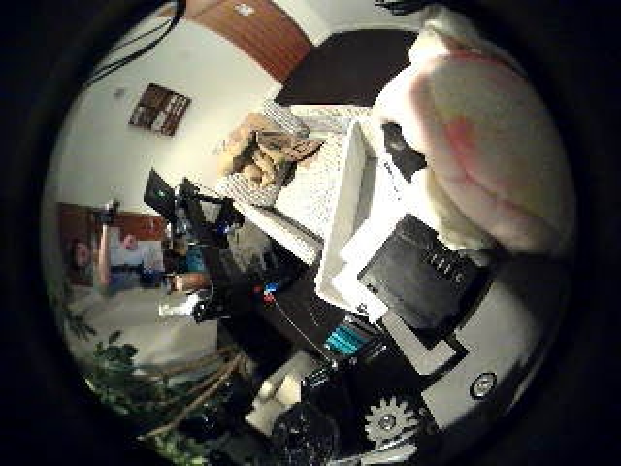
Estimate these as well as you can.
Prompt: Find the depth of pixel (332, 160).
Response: 29.8 in.

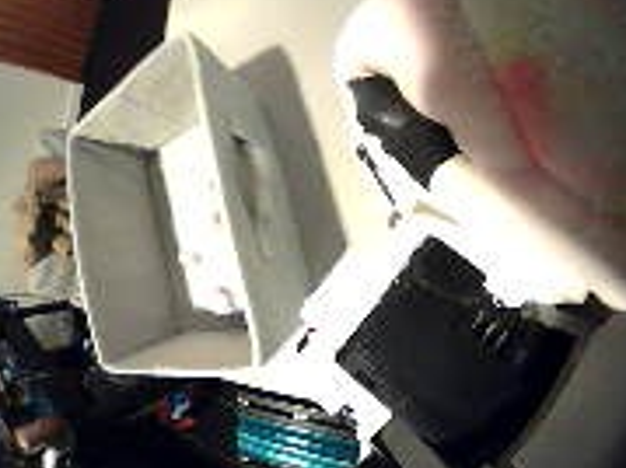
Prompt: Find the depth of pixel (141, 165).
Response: 15.3 in.

